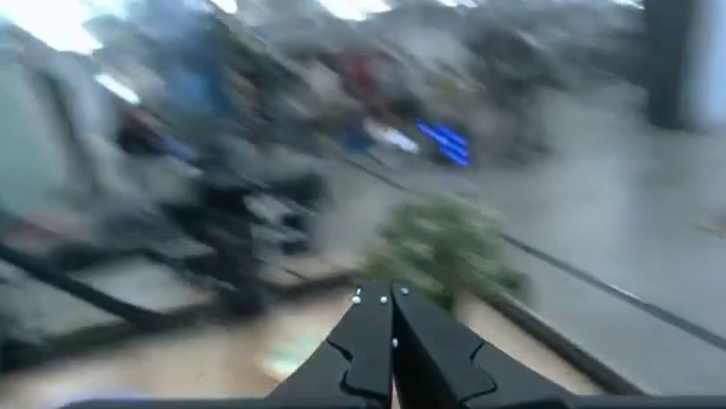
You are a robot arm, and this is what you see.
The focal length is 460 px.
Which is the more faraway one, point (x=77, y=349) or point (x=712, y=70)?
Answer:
point (x=712, y=70)
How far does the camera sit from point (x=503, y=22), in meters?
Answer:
2.80 meters
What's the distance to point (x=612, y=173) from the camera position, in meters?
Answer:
2.80 meters
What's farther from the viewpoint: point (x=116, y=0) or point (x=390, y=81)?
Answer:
point (x=390, y=81)
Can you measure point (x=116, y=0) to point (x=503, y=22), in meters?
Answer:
2.07 meters
